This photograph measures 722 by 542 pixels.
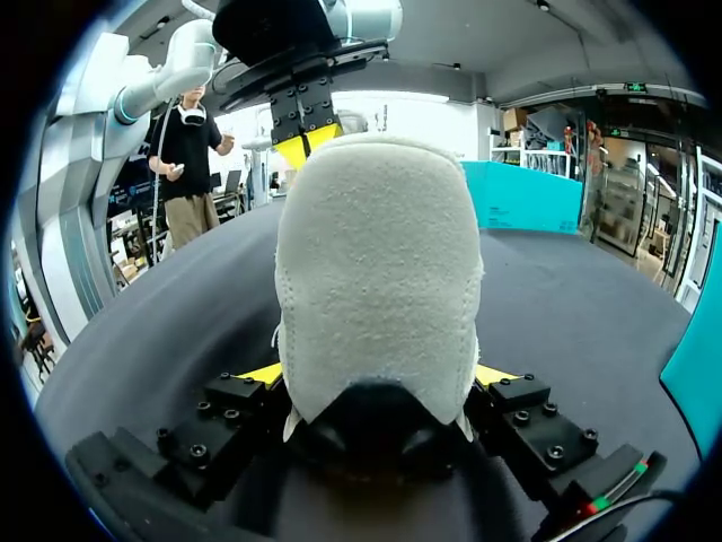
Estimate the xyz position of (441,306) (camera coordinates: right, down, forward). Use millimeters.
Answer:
(17, 8, 62)

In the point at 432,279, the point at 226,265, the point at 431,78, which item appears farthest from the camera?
the point at 431,78

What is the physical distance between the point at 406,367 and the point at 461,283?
0.03m

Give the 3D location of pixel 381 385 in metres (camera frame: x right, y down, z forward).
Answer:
(0.001, 0.030, 0.061)

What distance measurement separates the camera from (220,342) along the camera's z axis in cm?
15.2

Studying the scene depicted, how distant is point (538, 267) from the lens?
270 mm

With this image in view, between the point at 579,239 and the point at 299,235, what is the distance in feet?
1.98

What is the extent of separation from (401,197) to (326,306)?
0.04 meters

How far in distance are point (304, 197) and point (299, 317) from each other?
3.5 centimetres

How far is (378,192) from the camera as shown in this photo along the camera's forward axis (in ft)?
0.20

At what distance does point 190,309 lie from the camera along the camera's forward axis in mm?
190

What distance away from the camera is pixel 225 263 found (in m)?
0.30

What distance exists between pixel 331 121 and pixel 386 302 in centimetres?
12.1

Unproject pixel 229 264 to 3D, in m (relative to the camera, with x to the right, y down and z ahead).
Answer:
(-0.217, -0.019, 0.296)

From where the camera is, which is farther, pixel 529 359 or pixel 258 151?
pixel 258 151

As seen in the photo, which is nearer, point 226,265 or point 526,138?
point 226,265

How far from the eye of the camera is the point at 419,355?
62 millimetres

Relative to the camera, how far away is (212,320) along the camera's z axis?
177mm

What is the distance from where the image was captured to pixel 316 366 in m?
0.06

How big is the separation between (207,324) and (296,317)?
0.17 metres

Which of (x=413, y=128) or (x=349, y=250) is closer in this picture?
(x=349, y=250)

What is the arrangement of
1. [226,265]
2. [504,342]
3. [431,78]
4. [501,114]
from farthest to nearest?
[501,114]
[431,78]
[226,265]
[504,342]

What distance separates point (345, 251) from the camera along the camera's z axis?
2.45 inches
